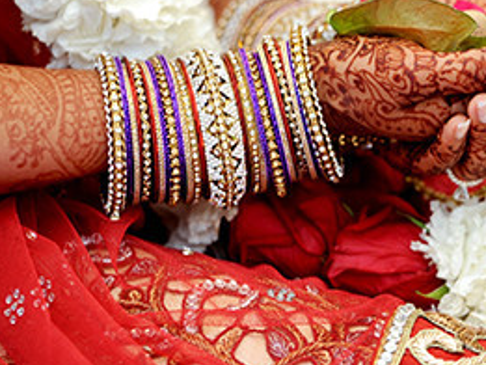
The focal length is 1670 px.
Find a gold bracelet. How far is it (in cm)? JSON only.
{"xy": [114, 138], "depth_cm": 67.0}
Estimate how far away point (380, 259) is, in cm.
70.9
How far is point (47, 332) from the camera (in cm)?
63.2
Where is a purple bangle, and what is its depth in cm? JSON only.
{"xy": [127, 125], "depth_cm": 67.2}
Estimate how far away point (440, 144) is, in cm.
68.9
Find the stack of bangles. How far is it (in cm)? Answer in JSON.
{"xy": [213, 125], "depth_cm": 68.1}
